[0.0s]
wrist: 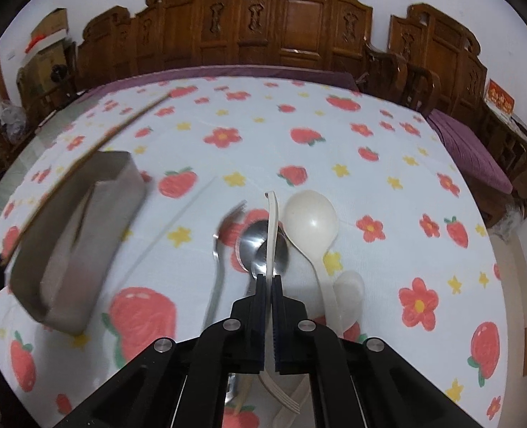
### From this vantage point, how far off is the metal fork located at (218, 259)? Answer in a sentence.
Relative to the camera, the metal fork located at (218, 259) sits at a depth of 19.7 cm.

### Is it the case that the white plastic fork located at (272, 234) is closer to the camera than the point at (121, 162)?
yep

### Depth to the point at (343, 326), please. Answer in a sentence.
The point at (343, 326) lies at roughly 15.7 cm from the camera.

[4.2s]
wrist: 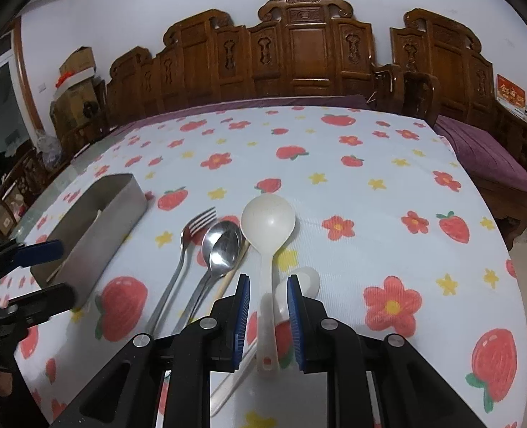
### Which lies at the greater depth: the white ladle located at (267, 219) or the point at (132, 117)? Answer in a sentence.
Comparing the point at (132, 117) and the white ladle located at (267, 219), the more distant object is the point at (132, 117).

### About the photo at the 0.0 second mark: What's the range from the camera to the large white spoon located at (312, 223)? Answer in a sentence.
The camera is separated from the large white spoon located at (312, 223) by 20.4 cm.

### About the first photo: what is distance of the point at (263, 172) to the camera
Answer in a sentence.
Measured from the camera, the point at (263, 172) is 26.8 cm away.

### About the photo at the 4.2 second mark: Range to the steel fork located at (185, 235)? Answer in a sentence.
The distance between the lens and the steel fork located at (185, 235) is 23.3 cm.

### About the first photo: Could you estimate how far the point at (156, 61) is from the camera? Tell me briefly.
The point at (156, 61) sits 101.1 cm from the camera.

